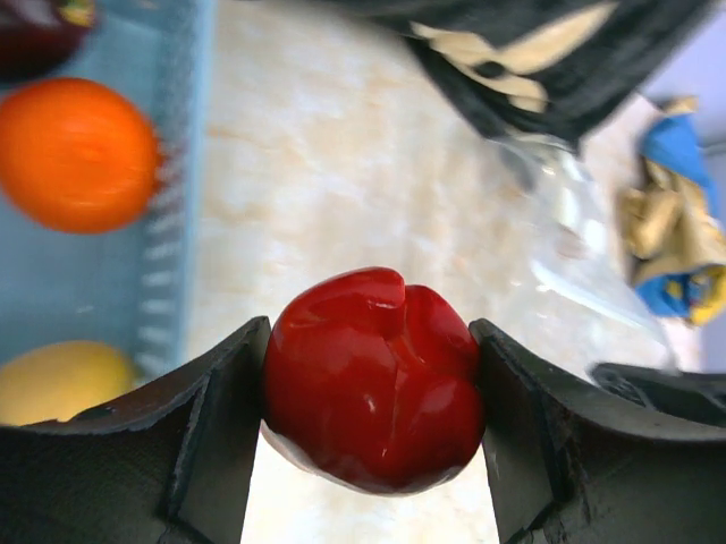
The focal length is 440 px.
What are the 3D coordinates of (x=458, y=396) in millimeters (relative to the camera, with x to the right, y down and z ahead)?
(22, 30, 108)

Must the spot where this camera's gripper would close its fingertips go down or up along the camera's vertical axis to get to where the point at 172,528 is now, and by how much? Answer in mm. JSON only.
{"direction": "down", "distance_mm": 25}

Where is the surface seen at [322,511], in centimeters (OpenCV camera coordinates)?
(-3.5, 18.1, 33.3)

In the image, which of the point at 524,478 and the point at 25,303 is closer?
the point at 524,478

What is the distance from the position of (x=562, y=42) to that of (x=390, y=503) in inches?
15.56

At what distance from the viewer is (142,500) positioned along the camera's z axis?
65 millimetres

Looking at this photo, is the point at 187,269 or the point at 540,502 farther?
the point at 187,269

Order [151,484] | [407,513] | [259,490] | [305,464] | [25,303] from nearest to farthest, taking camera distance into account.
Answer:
1. [151,484]
2. [305,464]
3. [25,303]
4. [259,490]
5. [407,513]

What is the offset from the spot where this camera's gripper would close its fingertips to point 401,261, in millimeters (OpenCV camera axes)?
(27, -29, 242)

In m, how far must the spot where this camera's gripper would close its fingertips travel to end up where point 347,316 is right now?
0.041

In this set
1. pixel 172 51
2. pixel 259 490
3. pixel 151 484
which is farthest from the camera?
pixel 259 490

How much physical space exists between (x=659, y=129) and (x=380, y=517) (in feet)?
2.248

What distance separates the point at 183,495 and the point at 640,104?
0.818 meters

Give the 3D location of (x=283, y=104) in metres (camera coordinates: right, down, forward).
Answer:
(-0.065, -0.127, 0.334)

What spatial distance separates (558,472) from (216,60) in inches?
12.82

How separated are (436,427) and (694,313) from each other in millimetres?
725

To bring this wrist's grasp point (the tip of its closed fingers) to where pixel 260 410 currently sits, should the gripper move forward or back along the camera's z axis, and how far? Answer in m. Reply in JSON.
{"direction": "back", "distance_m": 0.024}

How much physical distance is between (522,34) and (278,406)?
0.338m

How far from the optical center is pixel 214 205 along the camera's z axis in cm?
30.1

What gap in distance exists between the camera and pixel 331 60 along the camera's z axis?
36.2 centimetres

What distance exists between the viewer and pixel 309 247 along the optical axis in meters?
0.340

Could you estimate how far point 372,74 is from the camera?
384mm

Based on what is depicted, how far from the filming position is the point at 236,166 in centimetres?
31.1

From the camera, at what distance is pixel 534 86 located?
386 millimetres

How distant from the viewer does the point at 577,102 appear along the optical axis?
40.7 cm

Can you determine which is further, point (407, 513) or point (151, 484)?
point (407, 513)

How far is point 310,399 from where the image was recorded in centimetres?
10.5
